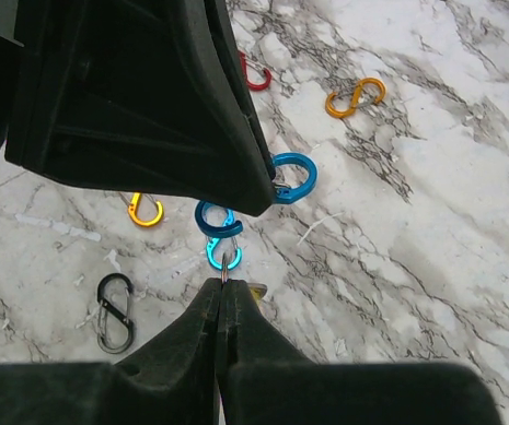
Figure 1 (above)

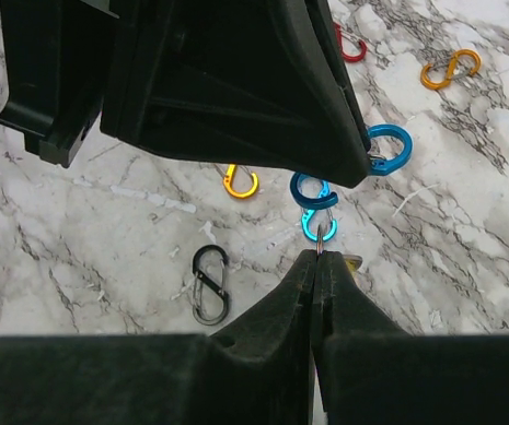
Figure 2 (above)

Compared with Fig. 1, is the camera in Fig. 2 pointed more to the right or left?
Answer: left
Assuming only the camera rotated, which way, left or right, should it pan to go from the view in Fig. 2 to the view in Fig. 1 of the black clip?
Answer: right
